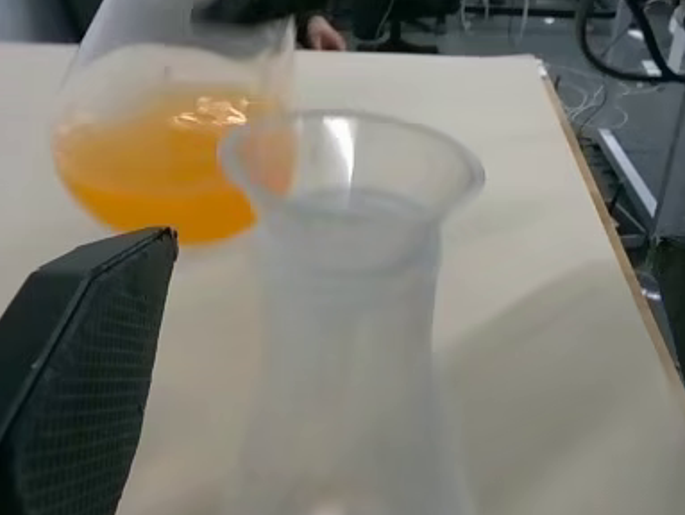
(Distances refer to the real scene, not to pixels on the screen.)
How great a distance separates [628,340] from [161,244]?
0.852 ft

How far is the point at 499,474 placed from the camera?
0.779 feet

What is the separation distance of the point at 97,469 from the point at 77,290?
18mm

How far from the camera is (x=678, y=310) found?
9.4cm

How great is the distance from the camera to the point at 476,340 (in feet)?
0.986

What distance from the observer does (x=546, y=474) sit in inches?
9.39

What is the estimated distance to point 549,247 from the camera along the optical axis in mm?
365

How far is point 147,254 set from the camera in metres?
0.090

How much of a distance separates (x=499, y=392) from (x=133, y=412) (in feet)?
0.690

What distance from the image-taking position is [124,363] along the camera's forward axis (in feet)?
0.266

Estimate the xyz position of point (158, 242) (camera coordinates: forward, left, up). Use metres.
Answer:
(0.095, 0.025, 0.002)

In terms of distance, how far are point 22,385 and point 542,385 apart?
0.246 m

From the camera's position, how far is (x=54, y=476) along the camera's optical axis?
64 millimetres

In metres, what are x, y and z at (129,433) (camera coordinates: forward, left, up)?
(0.083, 0.024, -0.020)

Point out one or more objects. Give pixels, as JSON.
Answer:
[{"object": "clear round-bodied vessel", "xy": [195, 13]}, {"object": "bottle", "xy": [351, 390]}, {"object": "orange liquid", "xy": [160, 165]}]
